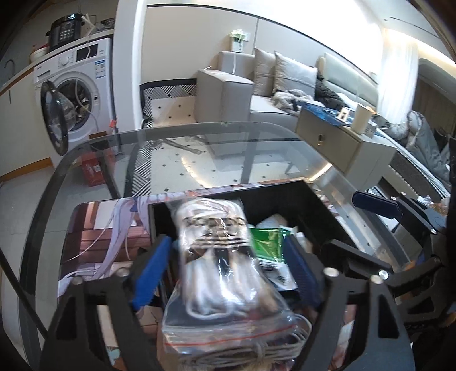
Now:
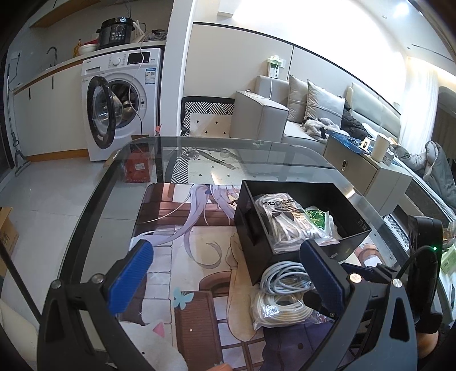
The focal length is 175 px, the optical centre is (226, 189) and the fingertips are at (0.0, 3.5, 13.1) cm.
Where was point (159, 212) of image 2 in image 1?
[80, 246]
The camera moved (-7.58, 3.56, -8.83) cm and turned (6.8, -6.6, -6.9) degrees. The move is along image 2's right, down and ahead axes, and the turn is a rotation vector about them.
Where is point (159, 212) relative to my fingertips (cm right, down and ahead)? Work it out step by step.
Match in image 1: (80, 246)
Lens distortion: too large to triangulate
Depth ≈ 26.6 cm
Right of the camera ≈ -10.9 cm
Down from the camera ≈ 3.7 cm
Offset = (right, down, depth) - fingertips = (-10.9, 3.7, 26.6) - (0.0, 3.5, 13.1) = (-10.9, 0.2, 13.5) cm
If I closed now, would that point be between the fingertips? no
